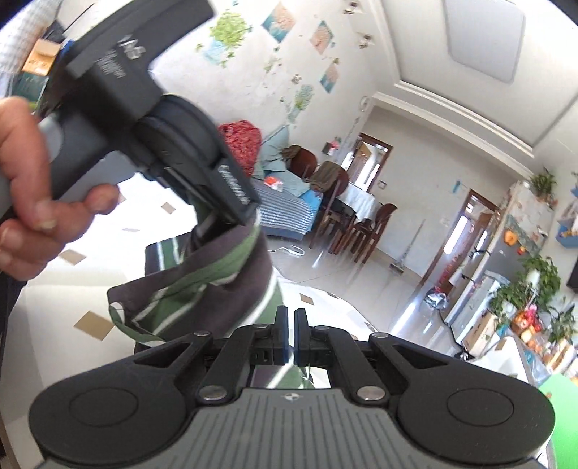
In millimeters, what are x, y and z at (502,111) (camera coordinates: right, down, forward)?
(2632, -1728, 2219)

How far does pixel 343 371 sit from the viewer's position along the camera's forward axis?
0.066 m

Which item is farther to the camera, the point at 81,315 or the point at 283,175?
the point at 283,175

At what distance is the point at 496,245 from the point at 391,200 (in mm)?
2608

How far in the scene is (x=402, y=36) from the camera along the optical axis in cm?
215.8

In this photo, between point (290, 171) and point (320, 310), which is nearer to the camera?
point (320, 310)

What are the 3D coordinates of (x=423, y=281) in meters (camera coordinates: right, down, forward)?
(2.273, 0.529, 4.211)

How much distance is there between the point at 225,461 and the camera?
36 mm

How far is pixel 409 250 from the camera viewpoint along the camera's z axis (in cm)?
460.4

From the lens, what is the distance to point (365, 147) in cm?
477.6

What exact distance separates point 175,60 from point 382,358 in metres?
1.853

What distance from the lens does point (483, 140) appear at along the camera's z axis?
2.912 meters

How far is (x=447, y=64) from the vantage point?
2.165 metres

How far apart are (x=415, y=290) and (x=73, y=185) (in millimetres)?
3722

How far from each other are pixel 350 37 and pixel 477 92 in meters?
1.685

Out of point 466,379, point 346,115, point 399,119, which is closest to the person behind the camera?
point 466,379

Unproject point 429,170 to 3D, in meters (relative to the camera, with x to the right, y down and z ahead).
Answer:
(2.558, -1.466, 4.334)

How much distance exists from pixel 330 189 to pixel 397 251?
275.9 cm

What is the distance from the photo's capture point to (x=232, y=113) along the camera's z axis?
190.6 cm

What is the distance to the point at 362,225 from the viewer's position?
3.077 meters

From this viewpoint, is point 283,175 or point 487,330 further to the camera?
point 283,175

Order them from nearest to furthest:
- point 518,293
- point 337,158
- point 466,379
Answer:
point 466,379, point 518,293, point 337,158

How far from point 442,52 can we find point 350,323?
315.2 cm
